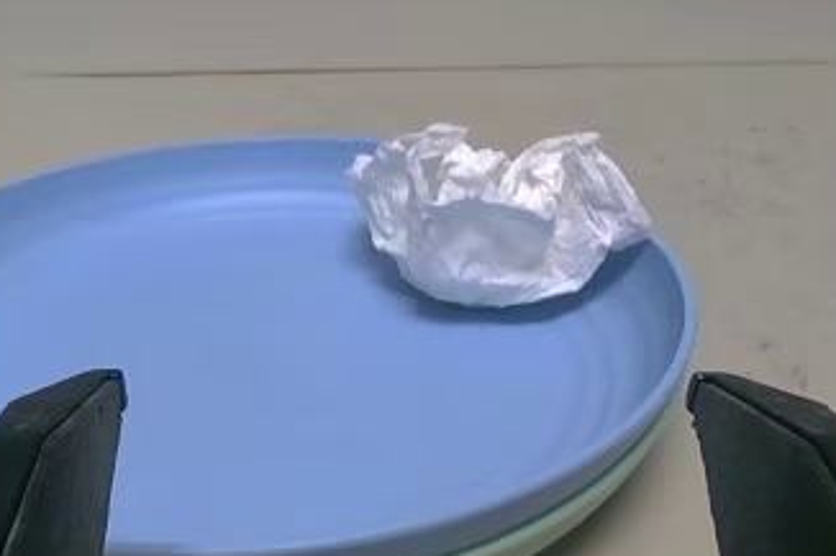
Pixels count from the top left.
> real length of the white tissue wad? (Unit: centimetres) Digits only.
6.7
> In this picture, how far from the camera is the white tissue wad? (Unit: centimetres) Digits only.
23.5
